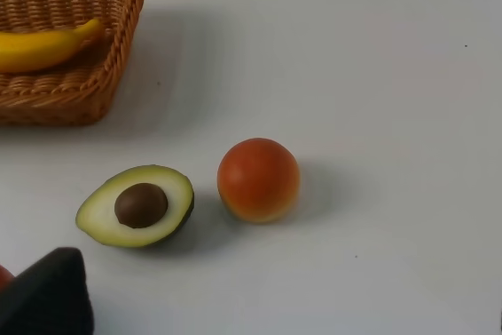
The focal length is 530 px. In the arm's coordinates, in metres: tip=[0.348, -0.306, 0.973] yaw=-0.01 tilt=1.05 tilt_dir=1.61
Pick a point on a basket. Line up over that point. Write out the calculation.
Basket: pixel (70, 94)
Going straight down, the gripper lands: below the picture
Gap right in the picture ≈ -0.192 m
Gap up in the picture ≈ 0.242 m
Picture right, in the arm's axes = (cos(yaw), sin(yaw)) = (cos(-0.01), sin(-0.01)) = (1.000, -0.010)
Picture up, in the arm's axes = (-sin(yaw), cos(yaw)) = (0.010, 1.000)
Move = gap right × picture right + gap up × picture up = -0.192 × (1.000, -0.010) + 0.242 × (0.010, 1.000) = (-0.190, 0.244) m
Target = tip + move = (0.348, -0.306) + (-0.190, 0.244) = (0.158, -0.062) m
Distance to move = √((-0.190)² + 0.244²) = 0.309 m
Already lined up (within 0.02 m)? 0.309 ≥ 0.02, so no
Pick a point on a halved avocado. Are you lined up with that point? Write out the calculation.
Halved avocado: pixel (139, 206)
Going straight down, the gripper lands: below the picture
Gap right in the picture ≈ -0.125 m
Gap up in the picture ≈ 0.146 m
Picture right, in the arm's axes = (cos(yaw), sin(yaw)) = (cos(-0.01), sin(-0.01)) = (1.000, -0.010)
Picture up, in the arm's axes = (-sin(yaw), cos(yaw)) = (0.010, 1.000)
Move = gap right × picture right + gap up × picture up = -0.125 × (1.000, -0.010) + 0.146 × (0.010, 1.000) = (-0.124, 0.147) m
Target = tip + move = (0.348, -0.306) + (-0.124, 0.147) = (0.224, -0.159) m
Distance to move = √((-0.124)² + 0.147²) = 0.192 m
Lined up (within 0.02 m)? 0.192 ≥ 0.02, so no
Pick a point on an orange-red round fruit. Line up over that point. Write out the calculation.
Orange-red round fruit: pixel (257, 172)
Going straight down, the gripper lands: below the picture
Gap right in the picture ≈ -0.039 m
Gap up in the picture ≈ 0.167 m
Picture right, in the arm's axes = (cos(yaw), sin(yaw)) = (cos(-0.01), sin(-0.01)) = (1.000, -0.010)
Picture up, in the arm's axes = (-sin(yaw), cos(yaw)) = (0.010, 1.000)
Move = gap right × picture right + gap up × picture up = -0.039 × (1.000, -0.010) + 0.167 × (0.010, 1.000) = (-0.037, 0.167) m
Target = tip + move = (0.348, -0.306) + (-0.037, 0.167) = (0.311, -0.139) m
Distance to move = √((-0.037)² + 0.167²) = 0.171 m
Already lined up (within 0.02 m)? 0.171 ≥ 0.02, so no
